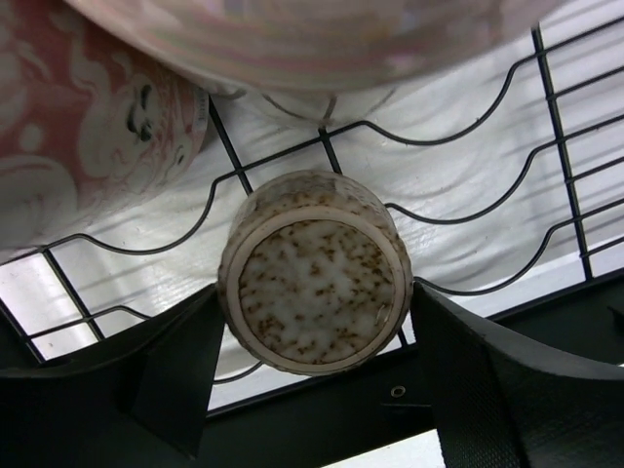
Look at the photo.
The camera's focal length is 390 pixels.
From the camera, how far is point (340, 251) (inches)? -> 4.9 inches
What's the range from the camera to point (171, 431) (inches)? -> 3.8 inches
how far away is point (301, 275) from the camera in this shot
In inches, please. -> 4.9 inches
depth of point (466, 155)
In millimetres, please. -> 178 millimetres
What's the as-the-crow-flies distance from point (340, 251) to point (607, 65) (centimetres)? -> 15.0 centimetres
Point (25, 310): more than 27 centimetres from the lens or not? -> No
